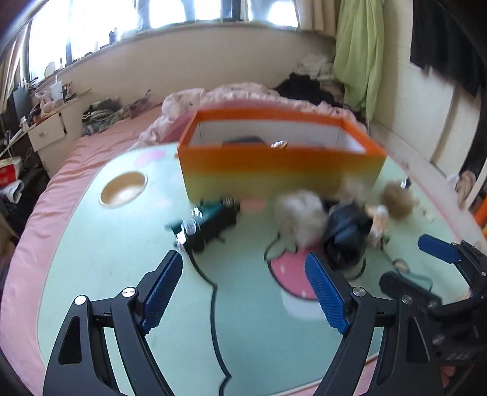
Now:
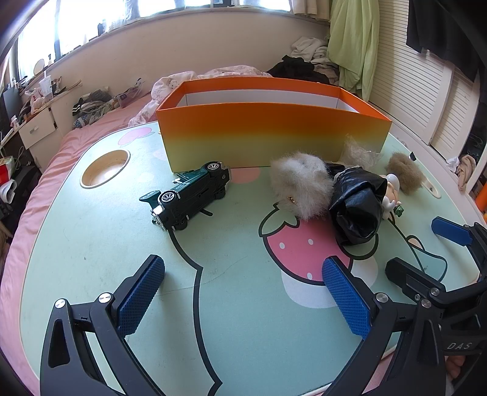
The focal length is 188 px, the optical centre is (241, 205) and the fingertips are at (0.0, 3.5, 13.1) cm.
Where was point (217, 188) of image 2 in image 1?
[230, 219]
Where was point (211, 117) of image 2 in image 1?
[224, 158]
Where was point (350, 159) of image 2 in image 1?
[345, 193]
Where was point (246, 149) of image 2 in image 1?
[254, 184]
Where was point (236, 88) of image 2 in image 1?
[245, 118]
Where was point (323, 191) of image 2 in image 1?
[318, 226]
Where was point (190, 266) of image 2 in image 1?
[207, 283]
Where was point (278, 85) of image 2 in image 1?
[285, 116]
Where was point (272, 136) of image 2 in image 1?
[277, 174]
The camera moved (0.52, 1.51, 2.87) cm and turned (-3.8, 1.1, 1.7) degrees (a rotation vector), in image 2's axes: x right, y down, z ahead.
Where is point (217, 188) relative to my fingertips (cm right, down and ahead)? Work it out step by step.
Same point in image 1: (230, 219)
Lens distortion: small
Without the rotation = (230, 219) rotated by (3.8, -1.1, -1.7) degrees = (227, 207)
Disparity in y = 207 - 188 = 19 px
Pixels from centre = 207 - 205 = 2 px
Depth = (focal length * move down - pixels from centre * move ahead) / disparity = (188 * 1.51 - 2 * 2.87) / 19 = (283.88 - 5.74) / 19 = 278.14 / 19 = 14.6 cm
Right of the camera = (x - centre x) * depth / focal length = (217 - 241) * 14.6 / 188 = -1.9 cm
Down from the camera = (y - centre y) * depth / focal length = (188 - 205) * 14.6 / 188 = -1.3 cm
Offset = (right, down, depth) - fingertips = (-1.9, -1.3, 14.6) - (0.0, 3.5, 13.1) = (-1.9, -4.8, 1.5) cm
Is that point where the fingertips would close? no
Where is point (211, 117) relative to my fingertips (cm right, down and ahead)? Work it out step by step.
Same point in image 1: (224, 158)
Lens distortion: too large to triangulate
Depth: about 13.6 cm
Right of the camera: about -2.4 cm
Down from the camera: about -7.0 cm
Offset = (right, down, depth) - fingertips = (-2.4, -7.0, 13.6) - (0.0, 3.5, 13.1) = (-2.4, -10.5, 0.5) cm
Is that point where the fingertips would close? no
